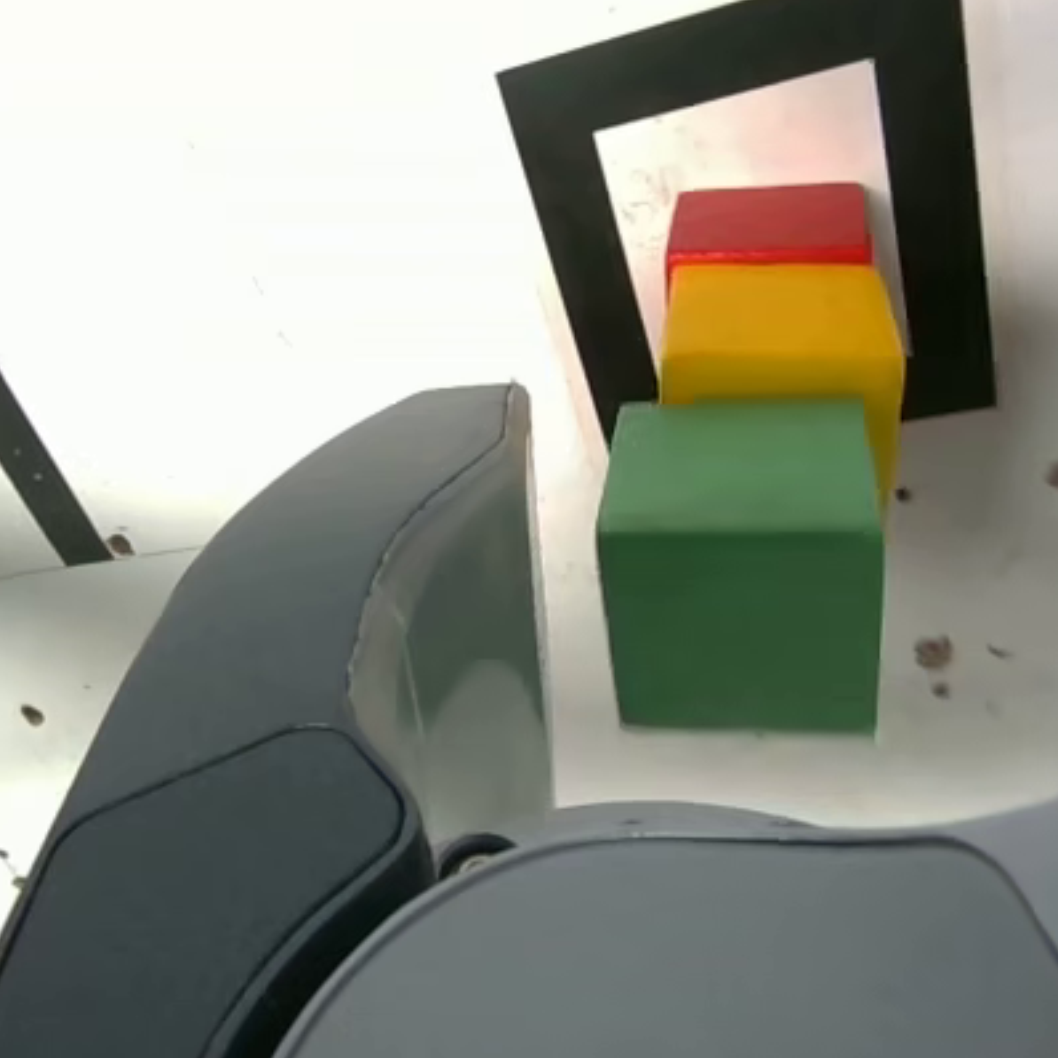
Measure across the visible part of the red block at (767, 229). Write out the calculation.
Physical span ≈ 4.1 cm
Edges: (667, 243), (865, 216)
Span in the image = sqrt((865 - 667)^2 + (243 - 216)^2) = 200 px
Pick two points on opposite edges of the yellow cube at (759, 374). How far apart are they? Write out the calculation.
Physical span ≈ 4.0 cm
Edges: (662, 366), (903, 386)
Span in the image = sqrt((903 - 662)^2 + (386 - 366)^2) = 242 px
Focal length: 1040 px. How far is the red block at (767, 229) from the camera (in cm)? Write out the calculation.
Depth = focal length * physical span / span in the image = 1040 * 4.1 / 200 = 21.3 cm
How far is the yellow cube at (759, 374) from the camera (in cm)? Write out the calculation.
Depth = focal length * physical span / span in the image = 1040 * 4.0 / 242 = 17.2 cm
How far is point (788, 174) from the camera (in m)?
0.233
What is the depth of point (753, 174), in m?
0.235
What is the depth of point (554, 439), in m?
0.282
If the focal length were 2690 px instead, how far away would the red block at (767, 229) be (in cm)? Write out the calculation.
Depth = focal length * physical span / span in the image = 2690 * 4.1 / 200 = 55.1 cm
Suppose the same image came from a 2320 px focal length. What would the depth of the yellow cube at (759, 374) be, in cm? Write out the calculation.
Depth = focal length * physical span / span in the image = 2320 * 4.0 / 242 = 38.3 cm
